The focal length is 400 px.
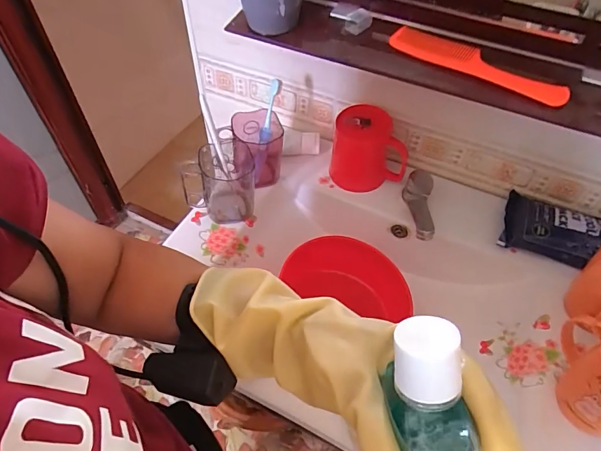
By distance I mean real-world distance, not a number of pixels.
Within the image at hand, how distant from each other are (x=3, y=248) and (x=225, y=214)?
40.1cm

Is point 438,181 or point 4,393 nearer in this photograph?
point 4,393

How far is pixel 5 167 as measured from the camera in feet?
0.72

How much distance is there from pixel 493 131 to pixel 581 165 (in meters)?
0.13

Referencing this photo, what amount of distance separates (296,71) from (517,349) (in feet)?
1.73

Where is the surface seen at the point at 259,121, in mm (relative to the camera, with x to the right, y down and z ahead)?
(-64, -163, 639)

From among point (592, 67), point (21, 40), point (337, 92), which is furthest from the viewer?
point (21, 40)

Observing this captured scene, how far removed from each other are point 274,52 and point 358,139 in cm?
19.7

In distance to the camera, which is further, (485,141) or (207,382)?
(485,141)

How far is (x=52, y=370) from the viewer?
20.2 centimetres

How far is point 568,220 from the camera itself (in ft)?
1.92

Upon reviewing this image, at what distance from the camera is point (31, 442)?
0.18 meters

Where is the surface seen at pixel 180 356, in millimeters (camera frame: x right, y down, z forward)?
(-94, 102, 312)

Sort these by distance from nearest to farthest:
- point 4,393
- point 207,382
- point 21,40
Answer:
point 4,393, point 207,382, point 21,40

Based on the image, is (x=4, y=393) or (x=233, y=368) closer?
(x=4, y=393)

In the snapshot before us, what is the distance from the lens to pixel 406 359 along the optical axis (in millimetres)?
180

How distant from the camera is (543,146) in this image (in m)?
0.59

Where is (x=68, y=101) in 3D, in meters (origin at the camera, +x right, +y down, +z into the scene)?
(-0.721, -0.383, 1.263)

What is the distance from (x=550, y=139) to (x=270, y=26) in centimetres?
42.3

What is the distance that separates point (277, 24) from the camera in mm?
542

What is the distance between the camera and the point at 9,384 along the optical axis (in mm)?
181

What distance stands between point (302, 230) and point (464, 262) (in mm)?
264

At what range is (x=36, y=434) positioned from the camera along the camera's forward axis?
0.593 ft
